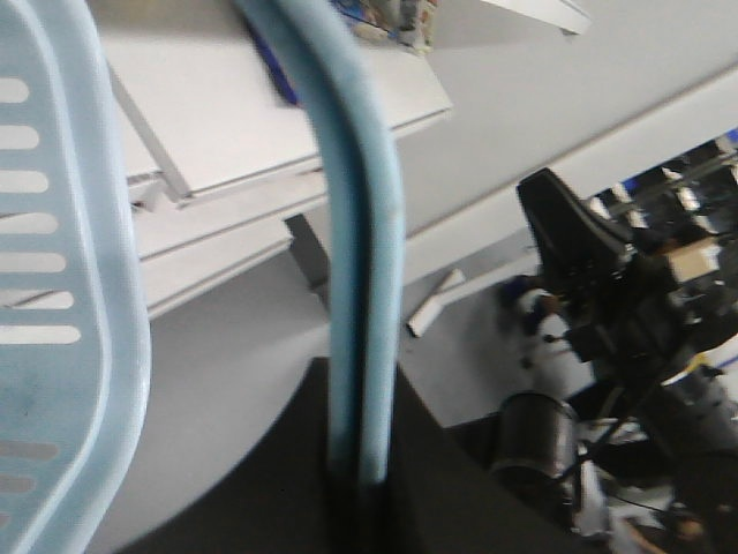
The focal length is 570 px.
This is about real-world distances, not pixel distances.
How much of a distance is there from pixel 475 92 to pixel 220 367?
848 mm

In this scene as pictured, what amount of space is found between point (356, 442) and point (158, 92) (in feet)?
1.73

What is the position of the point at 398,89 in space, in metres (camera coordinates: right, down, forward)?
(0.082, -0.308, 1.088)

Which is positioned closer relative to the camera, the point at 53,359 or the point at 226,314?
the point at 53,359

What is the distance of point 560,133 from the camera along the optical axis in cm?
126.2

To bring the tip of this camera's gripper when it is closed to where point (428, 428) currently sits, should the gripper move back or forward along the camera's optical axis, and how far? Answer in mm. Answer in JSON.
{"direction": "back", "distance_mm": 27}

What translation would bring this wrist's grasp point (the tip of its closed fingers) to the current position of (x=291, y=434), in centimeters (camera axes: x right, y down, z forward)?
(-1.0, -0.1, -3.2)

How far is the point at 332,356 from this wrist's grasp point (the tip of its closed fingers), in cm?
3.9

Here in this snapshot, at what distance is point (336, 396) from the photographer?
8.5 cm

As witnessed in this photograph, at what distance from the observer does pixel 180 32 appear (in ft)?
1.99

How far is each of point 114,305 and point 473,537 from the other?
0.720ft

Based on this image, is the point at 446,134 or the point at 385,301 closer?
the point at 385,301

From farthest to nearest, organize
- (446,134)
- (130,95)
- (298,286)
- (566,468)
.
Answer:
1. (298,286)
2. (446,134)
3. (130,95)
4. (566,468)

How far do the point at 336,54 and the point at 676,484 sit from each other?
0.43 metres

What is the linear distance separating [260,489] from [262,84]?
66.7 centimetres

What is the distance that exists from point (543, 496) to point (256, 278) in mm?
1163

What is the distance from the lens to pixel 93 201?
0.770 ft

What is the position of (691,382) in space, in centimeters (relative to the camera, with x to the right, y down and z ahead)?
(21.9, 8.6, 37.3)

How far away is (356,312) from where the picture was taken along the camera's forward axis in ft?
0.26

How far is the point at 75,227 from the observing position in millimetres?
235

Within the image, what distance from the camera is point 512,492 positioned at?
1.368ft

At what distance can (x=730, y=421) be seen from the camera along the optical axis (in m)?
0.38

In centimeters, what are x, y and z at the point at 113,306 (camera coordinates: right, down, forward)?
(-10.5, 2.4, 24.9)

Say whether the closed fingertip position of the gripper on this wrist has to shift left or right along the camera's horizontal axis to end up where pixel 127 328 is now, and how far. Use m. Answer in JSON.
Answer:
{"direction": "left", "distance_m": 0.101}

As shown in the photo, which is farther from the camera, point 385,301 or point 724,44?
point 724,44

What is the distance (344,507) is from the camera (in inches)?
3.04

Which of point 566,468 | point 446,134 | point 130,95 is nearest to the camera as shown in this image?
point 566,468
